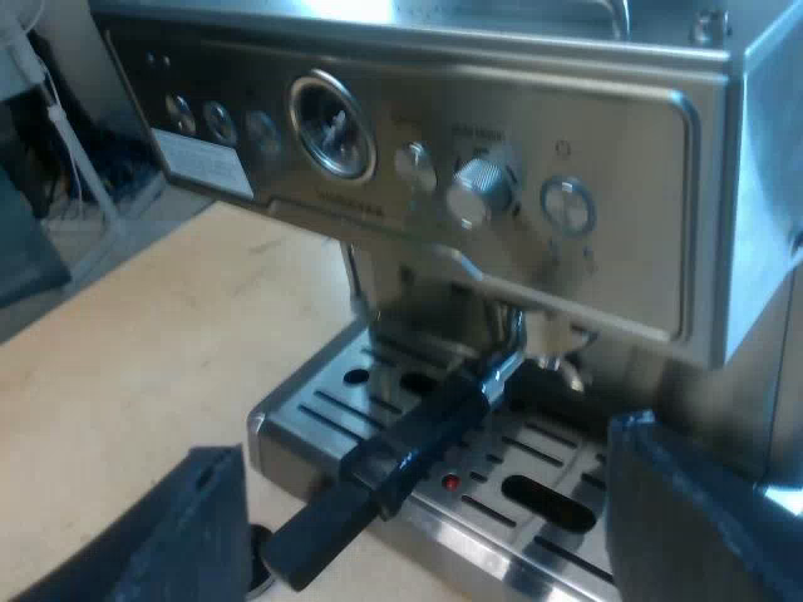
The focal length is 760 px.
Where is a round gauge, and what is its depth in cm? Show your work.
Location: (333, 124)
Opposite edges: (304, 77), (360, 182)
Apparent size = √((360 − 304)² + (182 − 77)²) = 119 px
Physical size ≈ 4.4 cm
Distance from the camera = focal length × physical size ÷ apparent size = 760 × 4.4 ÷ 119 = 28.1 cm
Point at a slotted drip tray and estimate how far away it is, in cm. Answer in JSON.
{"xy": [502, 483], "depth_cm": 44.2}
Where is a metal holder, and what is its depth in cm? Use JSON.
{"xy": [498, 374], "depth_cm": 35.9}
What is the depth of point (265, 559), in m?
0.300
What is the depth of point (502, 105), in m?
0.231
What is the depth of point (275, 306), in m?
0.716
